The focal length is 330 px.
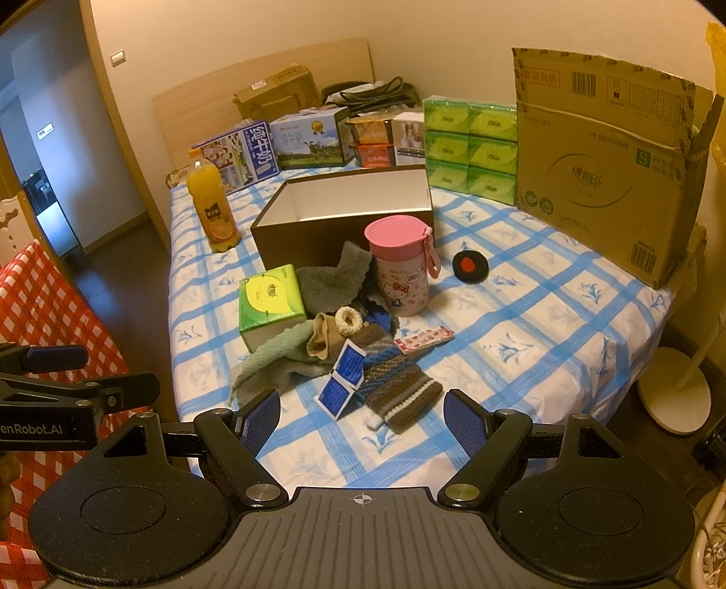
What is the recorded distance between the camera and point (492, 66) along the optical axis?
1060mm

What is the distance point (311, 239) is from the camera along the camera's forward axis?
23.92 inches

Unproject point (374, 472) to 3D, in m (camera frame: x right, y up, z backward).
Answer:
(0.015, -0.184, -0.361)

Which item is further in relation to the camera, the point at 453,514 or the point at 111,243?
the point at 111,243

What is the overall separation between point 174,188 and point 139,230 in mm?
1554

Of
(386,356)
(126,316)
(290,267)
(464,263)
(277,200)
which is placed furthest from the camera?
(126,316)

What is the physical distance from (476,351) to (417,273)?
0.473ft

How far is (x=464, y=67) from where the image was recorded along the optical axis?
1.19m

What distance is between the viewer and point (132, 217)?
250.7cm

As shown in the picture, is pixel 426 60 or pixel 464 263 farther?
pixel 426 60

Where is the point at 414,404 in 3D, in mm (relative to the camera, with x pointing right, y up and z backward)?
(65, -112, -403)

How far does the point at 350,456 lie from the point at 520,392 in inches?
9.20

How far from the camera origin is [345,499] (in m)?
0.06

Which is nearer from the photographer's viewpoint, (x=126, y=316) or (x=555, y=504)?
(x=555, y=504)

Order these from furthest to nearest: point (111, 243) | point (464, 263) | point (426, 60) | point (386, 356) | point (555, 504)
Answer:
point (111, 243) → point (426, 60) → point (464, 263) → point (386, 356) → point (555, 504)

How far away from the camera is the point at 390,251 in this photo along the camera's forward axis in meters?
0.46

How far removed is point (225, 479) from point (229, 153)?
123.4cm

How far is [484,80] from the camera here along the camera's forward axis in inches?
45.17

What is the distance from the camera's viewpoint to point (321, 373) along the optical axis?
1.568 feet

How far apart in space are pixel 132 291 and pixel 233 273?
1584 mm

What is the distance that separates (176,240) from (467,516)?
109.4 cm

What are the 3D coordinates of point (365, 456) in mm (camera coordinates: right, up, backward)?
(4, -170, -379)

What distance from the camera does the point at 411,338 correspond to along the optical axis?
48.2cm
